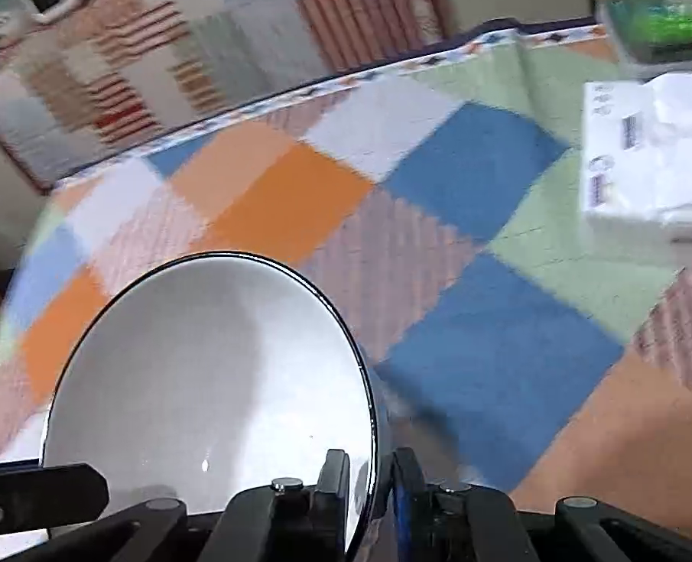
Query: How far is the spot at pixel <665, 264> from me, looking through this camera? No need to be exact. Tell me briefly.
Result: 13 inches or so.
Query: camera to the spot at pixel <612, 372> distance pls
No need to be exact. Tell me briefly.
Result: Its depth is about 12 inches.
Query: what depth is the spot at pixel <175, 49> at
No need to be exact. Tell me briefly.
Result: Looks like 53 inches.
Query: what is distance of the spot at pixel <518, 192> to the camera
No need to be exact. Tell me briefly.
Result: Roughly 16 inches from the viewpoint.
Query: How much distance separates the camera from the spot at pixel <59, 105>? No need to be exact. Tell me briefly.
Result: I'd say 58 inches.
